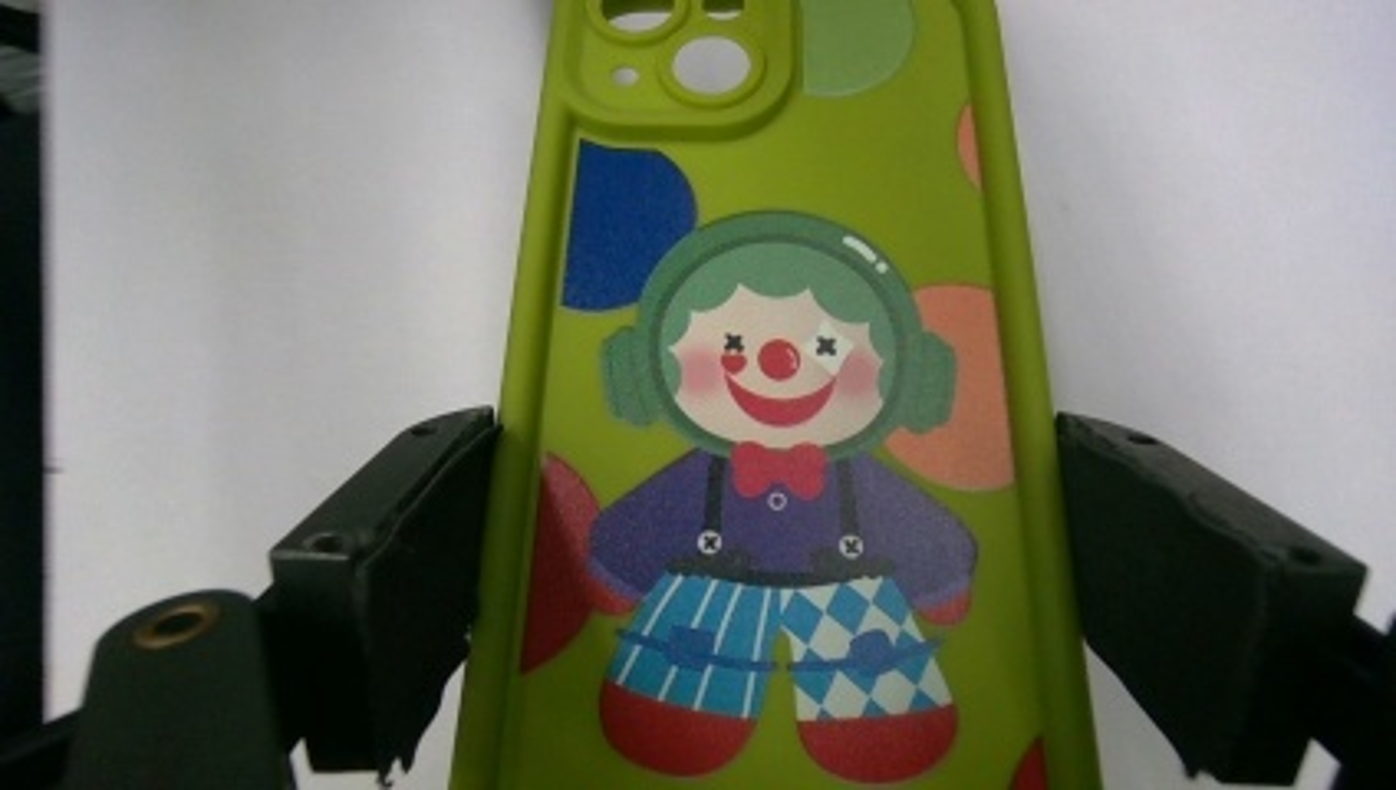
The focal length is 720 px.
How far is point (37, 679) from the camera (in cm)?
15.5
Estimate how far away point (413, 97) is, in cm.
19.7
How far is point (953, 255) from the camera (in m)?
0.095
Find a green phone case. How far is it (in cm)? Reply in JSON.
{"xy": [778, 617], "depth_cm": 8.3}
